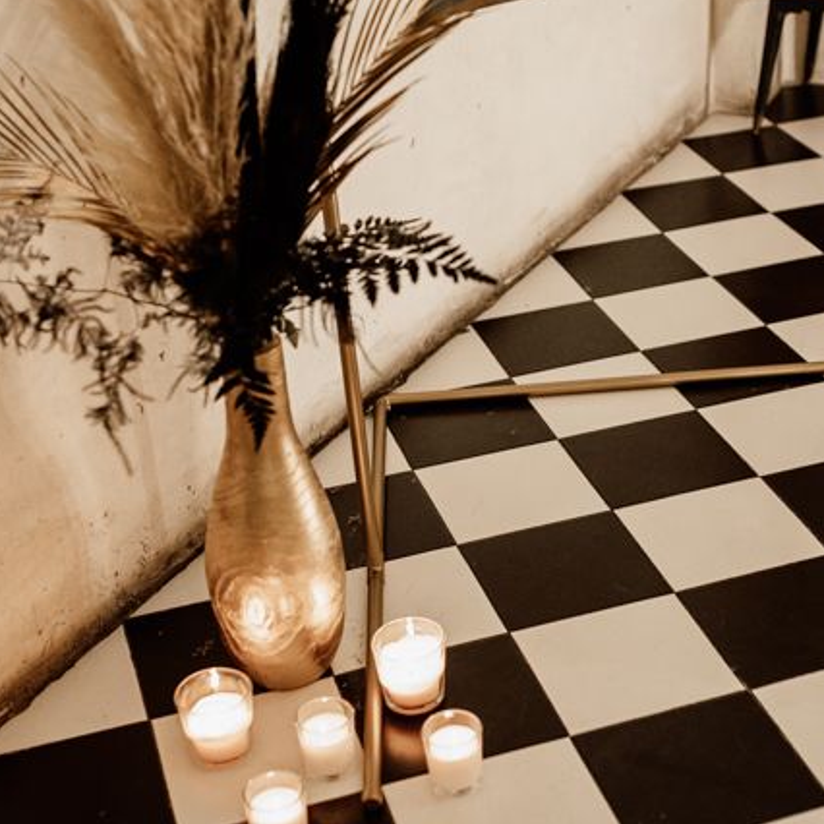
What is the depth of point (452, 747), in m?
2.195
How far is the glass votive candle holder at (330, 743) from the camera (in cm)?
224.0
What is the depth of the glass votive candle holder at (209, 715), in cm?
227.9
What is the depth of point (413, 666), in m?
2.352
